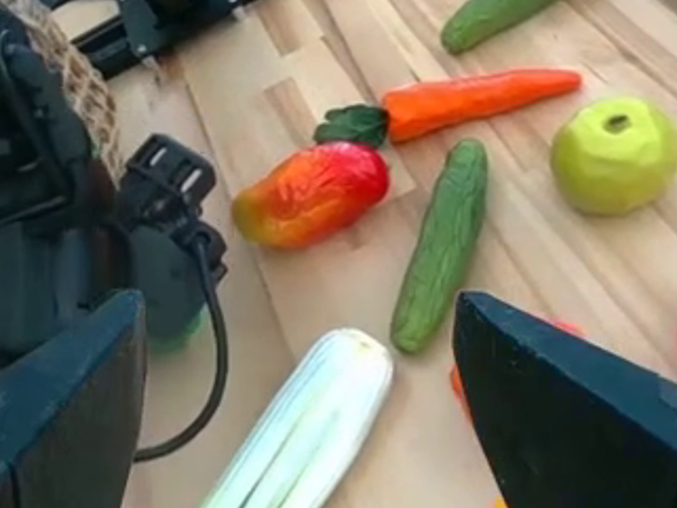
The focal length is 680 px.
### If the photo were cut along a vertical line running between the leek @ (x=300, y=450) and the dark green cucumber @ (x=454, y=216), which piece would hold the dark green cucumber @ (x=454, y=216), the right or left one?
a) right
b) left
a) right

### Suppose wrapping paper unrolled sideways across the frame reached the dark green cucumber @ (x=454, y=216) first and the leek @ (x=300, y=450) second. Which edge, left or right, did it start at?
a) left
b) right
b) right

